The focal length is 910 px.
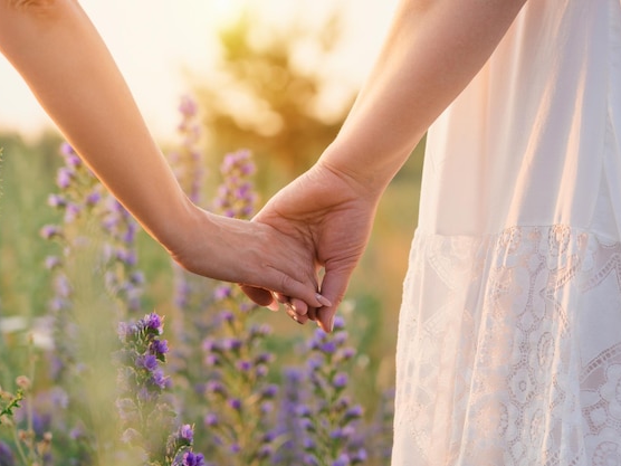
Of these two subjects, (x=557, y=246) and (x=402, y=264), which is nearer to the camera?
(x=557, y=246)

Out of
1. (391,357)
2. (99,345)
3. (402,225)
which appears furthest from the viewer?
(402,225)

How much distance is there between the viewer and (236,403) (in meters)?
2.37

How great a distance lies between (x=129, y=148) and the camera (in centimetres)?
140

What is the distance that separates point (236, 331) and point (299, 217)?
88cm

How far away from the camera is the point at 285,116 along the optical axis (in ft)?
63.7

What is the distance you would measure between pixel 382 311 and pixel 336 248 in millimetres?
2767

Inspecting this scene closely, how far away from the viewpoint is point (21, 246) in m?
3.19

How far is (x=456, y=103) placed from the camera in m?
1.54

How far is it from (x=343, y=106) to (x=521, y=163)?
16.0 metres

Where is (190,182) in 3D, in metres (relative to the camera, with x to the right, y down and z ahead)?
(-0.41, -0.17, 3.09)

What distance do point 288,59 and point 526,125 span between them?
17060 mm

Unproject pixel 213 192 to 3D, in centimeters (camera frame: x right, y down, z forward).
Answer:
(-41, -17, 391)

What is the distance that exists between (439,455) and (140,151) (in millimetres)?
668

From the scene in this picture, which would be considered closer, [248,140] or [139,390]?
[139,390]

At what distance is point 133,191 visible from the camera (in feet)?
4.67

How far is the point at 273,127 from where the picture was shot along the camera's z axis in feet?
65.3

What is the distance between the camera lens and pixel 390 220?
22.0ft

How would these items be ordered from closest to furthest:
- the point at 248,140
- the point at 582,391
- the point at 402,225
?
the point at 582,391 < the point at 402,225 < the point at 248,140

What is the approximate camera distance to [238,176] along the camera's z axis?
253 cm

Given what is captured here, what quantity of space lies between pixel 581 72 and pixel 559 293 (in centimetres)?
31

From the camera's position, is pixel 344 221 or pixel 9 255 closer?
pixel 344 221

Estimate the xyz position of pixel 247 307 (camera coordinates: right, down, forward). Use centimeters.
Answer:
(-17, 20, 244)
